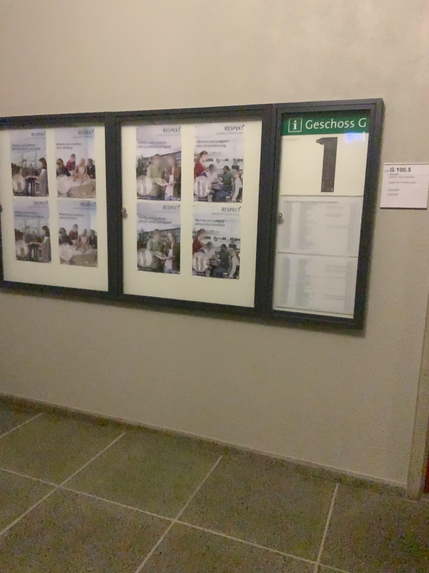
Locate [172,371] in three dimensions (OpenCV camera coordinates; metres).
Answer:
(-0.26, 0.57, 2.98)

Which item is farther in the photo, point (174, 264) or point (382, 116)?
point (174, 264)

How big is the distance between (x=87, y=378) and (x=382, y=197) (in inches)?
85.9

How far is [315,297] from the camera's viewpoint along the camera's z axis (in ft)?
8.41

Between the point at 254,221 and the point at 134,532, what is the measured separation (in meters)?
1.65

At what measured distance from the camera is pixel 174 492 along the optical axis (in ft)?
8.07

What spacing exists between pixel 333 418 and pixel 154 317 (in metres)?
1.20

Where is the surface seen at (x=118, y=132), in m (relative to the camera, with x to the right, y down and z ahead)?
(-0.56, -0.88, 2.83)

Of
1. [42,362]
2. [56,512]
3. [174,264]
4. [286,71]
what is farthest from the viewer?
[42,362]

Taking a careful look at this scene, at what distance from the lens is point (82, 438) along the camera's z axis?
2973mm

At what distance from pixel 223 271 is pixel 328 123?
3.17 feet

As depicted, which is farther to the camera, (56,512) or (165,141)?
(165,141)

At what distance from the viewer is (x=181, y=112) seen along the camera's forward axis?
267 cm

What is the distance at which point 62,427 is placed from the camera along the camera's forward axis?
10.2ft

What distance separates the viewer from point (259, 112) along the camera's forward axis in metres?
2.49

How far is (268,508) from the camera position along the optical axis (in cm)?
236

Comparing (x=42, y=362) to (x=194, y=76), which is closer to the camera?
(x=194, y=76)

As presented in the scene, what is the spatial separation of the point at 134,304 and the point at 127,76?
1353 millimetres

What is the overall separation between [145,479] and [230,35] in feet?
7.89

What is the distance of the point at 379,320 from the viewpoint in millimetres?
2455

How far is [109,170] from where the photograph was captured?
2.88m

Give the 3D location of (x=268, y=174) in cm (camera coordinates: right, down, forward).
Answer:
(29, -56, 253)

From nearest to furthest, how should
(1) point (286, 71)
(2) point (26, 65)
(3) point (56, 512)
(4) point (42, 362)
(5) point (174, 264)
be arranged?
(3) point (56, 512) < (1) point (286, 71) < (5) point (174, 264) < (2) point (26, 65) < (4) point (42, 362)
